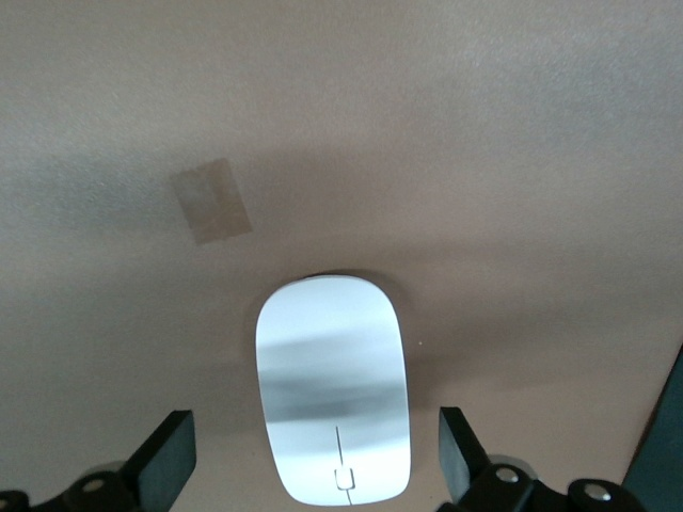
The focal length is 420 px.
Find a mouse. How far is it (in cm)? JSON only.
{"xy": [331, 365], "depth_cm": 16.4}
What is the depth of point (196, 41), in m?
0.144
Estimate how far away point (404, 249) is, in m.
0.166
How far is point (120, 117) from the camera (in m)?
0.151
